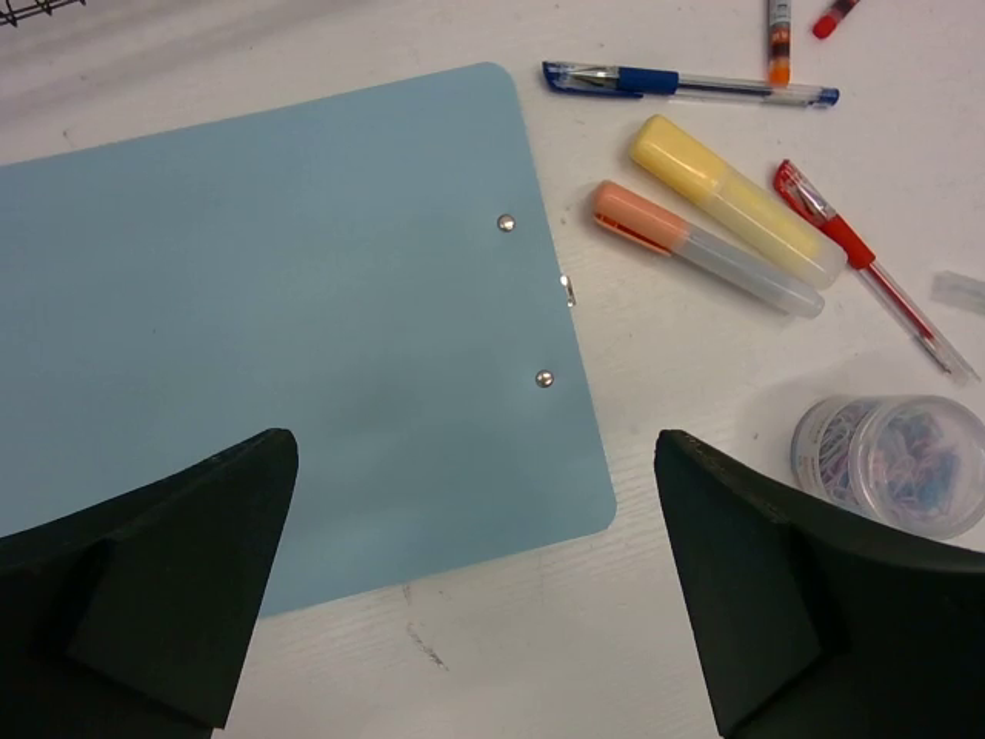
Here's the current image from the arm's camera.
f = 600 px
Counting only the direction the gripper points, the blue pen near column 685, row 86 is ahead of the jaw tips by 211 mm.
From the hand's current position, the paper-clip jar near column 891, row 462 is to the right.
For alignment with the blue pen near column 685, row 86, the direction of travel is right.
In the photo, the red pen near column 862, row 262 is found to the right of the gripper.
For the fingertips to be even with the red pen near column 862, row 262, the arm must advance 147 mm.
